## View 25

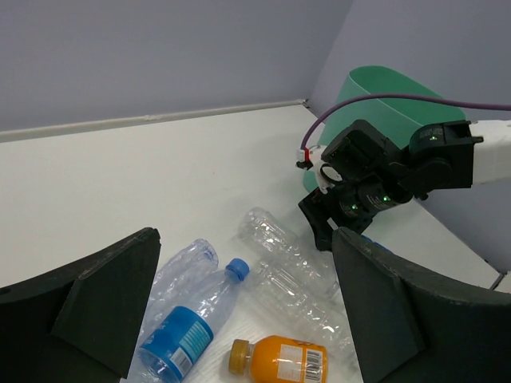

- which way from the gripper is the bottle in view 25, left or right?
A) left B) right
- A
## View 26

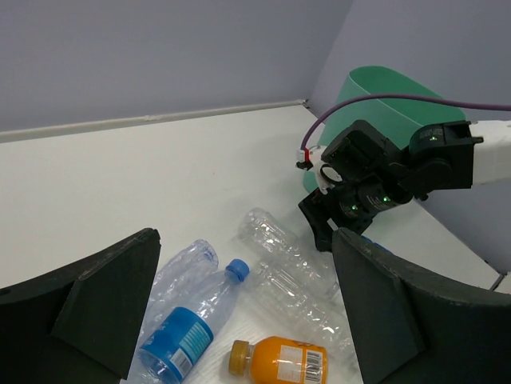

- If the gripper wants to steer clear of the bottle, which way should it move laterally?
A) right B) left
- A
